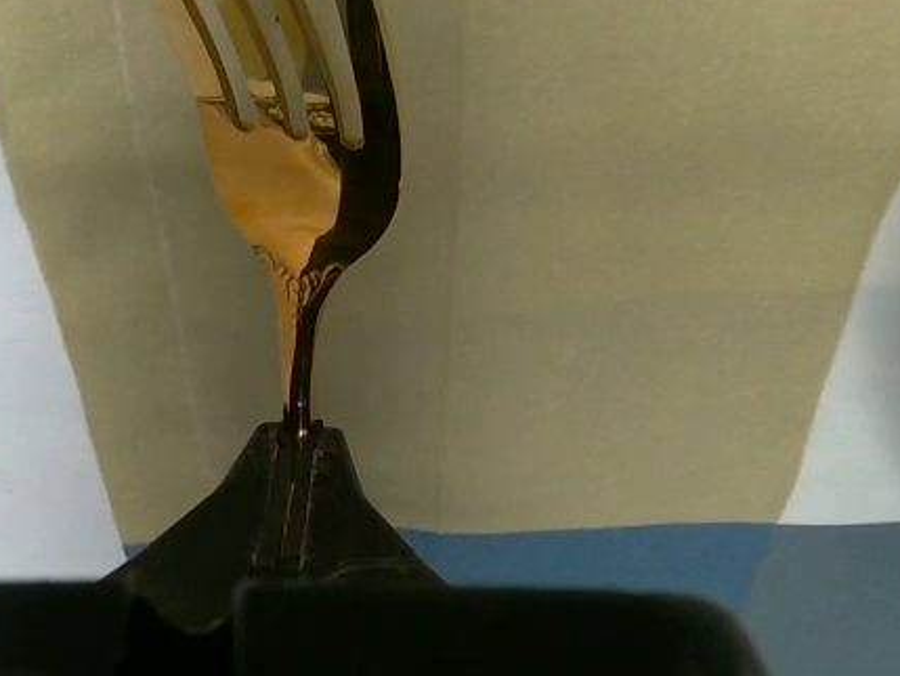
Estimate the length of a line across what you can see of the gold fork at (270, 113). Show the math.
Actual size ≈ 2.6 cm
Edges: (204, 137), (389, 71)
Apparent size = sqrt((389 - 204)^2 + (137 - 71)^2) = 196 px
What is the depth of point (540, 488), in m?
0.18
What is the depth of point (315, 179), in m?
0.11
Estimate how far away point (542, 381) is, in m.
0.16
